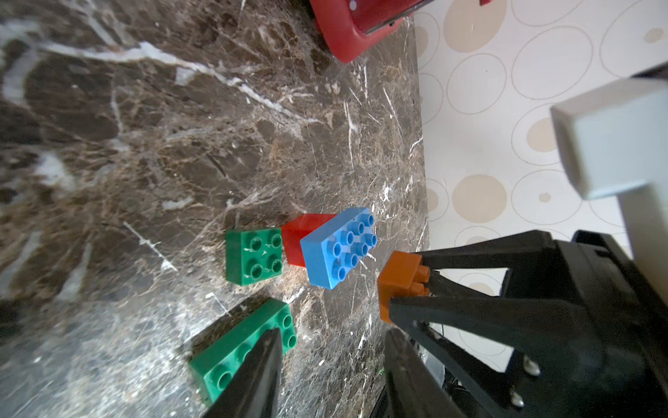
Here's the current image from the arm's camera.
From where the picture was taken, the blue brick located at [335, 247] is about 15.3 cm away.
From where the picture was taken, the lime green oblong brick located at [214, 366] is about 13.1 cm away.
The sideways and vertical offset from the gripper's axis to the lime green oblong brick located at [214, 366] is 6.5 cm left and 4.5 cm down.
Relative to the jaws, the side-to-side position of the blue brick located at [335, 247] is 0.3 cm right.
